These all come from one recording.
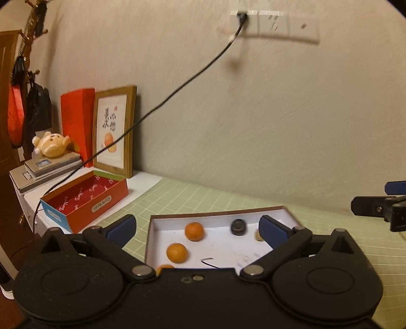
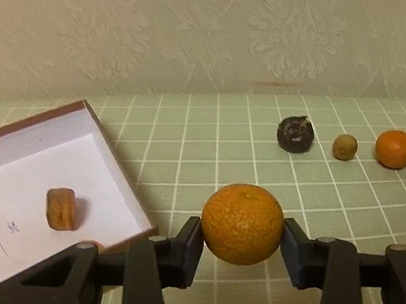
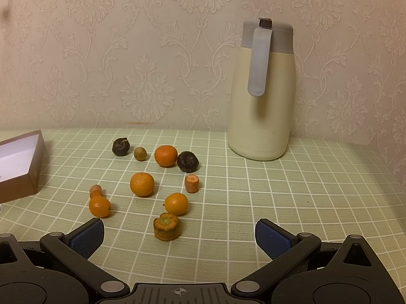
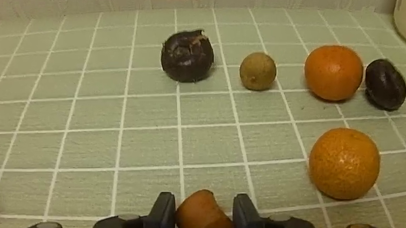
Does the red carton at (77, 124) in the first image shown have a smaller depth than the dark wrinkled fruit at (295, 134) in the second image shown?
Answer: no
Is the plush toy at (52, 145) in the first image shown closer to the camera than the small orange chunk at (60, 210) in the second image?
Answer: no
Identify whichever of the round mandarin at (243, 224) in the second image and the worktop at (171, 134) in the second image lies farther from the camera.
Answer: the worktop
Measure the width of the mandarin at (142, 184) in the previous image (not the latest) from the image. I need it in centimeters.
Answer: roughly 4.0 centimetres
